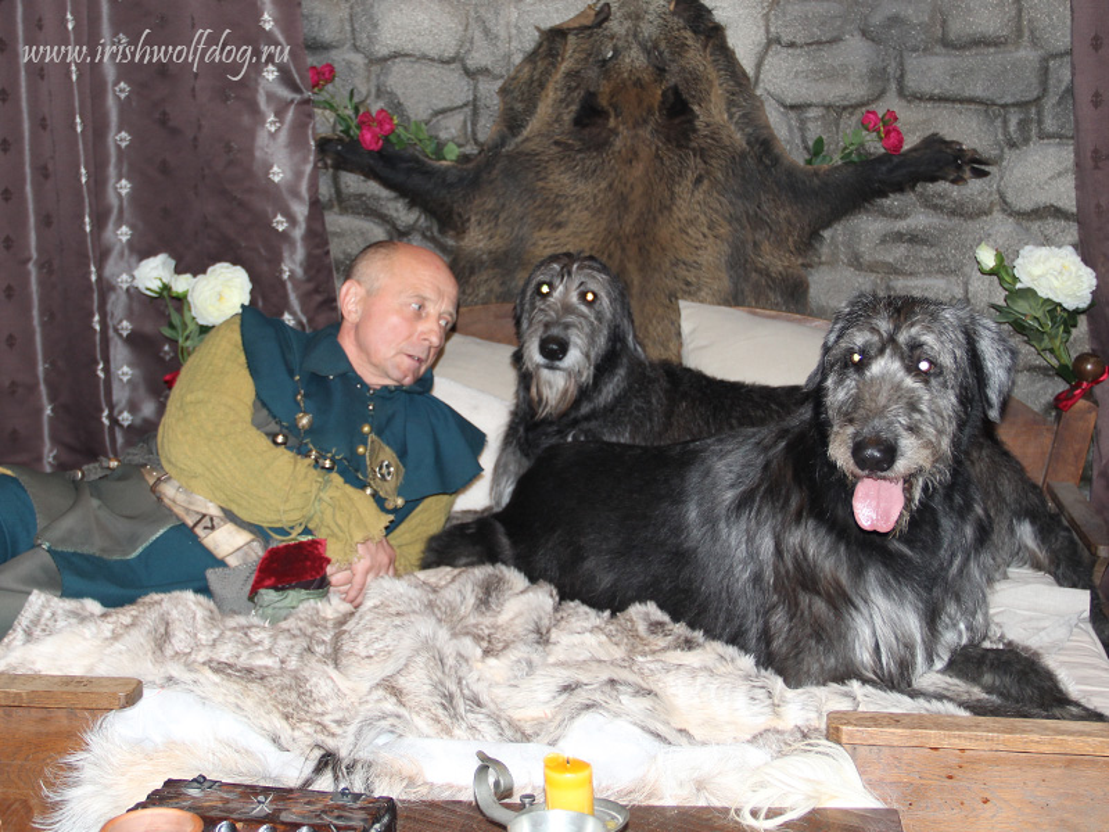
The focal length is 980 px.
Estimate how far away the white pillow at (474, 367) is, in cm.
368.9
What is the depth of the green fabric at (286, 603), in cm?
245.9
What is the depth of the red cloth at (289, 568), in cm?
243.6
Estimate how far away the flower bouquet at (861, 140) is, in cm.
391.4
